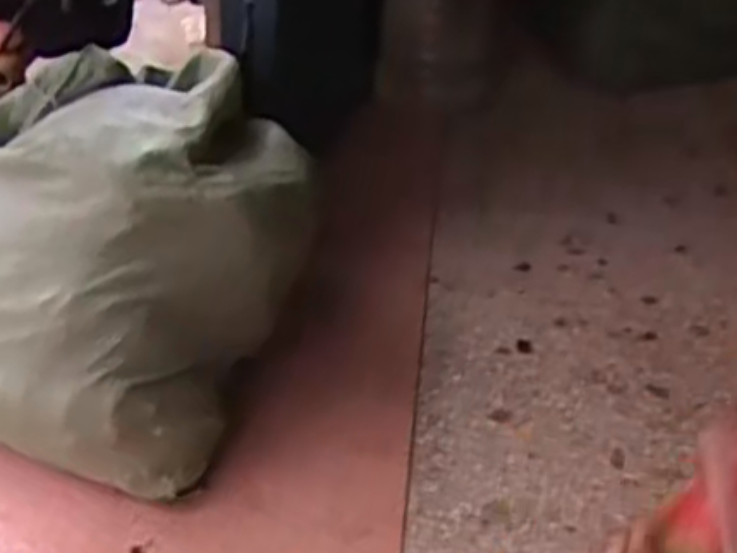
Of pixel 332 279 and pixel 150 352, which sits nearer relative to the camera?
pixel 150 352

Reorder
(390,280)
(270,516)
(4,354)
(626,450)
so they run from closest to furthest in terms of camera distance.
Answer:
(4,354) → (270,516) → (626,450) → (390,280)

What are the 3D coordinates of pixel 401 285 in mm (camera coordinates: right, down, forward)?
(47, 14, 1509)

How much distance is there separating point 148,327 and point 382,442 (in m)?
0.335

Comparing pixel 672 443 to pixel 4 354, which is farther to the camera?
pixel 672 443

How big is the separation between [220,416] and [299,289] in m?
0.236

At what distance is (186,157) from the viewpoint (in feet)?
3.719

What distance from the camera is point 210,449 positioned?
48.18 inches

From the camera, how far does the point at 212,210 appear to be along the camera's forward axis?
115.7cm

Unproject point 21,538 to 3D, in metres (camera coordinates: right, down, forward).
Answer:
(-0.385, 0.291, 1.128)

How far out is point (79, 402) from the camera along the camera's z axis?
1.091m

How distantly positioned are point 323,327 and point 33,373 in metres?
0.461

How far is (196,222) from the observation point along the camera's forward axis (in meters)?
1.152

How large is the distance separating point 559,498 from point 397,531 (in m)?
0.211

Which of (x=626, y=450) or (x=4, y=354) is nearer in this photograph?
(x=4, y=354)

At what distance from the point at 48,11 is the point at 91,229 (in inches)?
23.83

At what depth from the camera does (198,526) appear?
115.9 cm

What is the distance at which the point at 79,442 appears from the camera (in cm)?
111.7

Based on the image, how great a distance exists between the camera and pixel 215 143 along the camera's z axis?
1210mm

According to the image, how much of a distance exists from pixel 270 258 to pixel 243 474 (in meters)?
0.281

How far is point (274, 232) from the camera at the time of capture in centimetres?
129.6

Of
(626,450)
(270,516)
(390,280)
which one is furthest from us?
(390,280)

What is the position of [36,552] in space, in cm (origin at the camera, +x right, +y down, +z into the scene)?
(-36.4, 30.3, 111.7)
